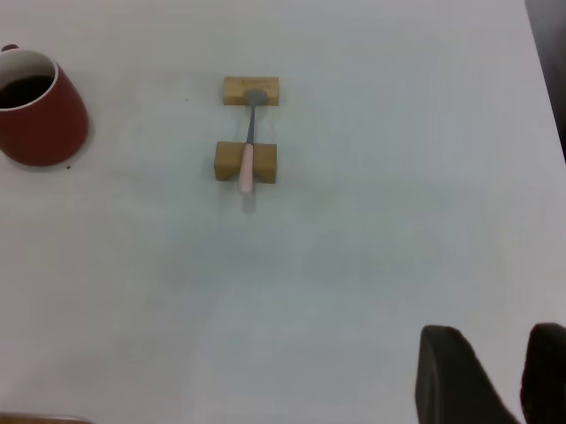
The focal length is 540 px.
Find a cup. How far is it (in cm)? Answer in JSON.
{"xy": [40, 124], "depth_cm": 51.2}
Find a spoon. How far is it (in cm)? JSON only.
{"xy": [248, 152], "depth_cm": 53.3}
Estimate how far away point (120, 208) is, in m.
0.540
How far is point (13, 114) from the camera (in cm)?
49.2
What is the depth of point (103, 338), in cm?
47.2
